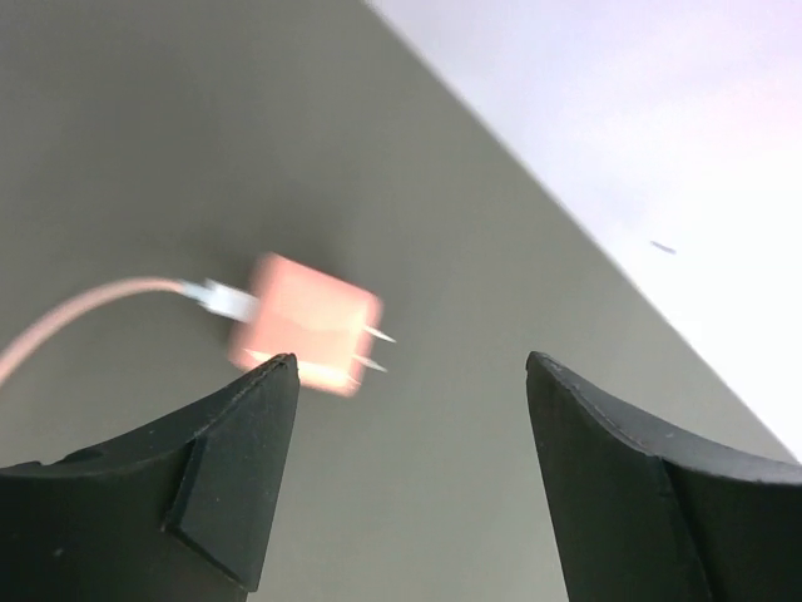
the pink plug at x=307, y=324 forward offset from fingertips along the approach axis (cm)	2.6
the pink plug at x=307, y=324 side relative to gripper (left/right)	left
